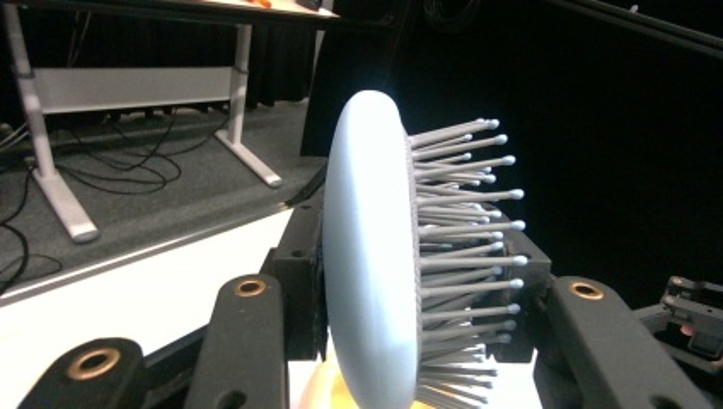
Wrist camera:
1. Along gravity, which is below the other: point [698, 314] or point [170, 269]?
Point [170, 269].
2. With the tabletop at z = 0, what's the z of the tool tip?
22.9 cm.
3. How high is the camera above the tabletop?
29.1 cm.
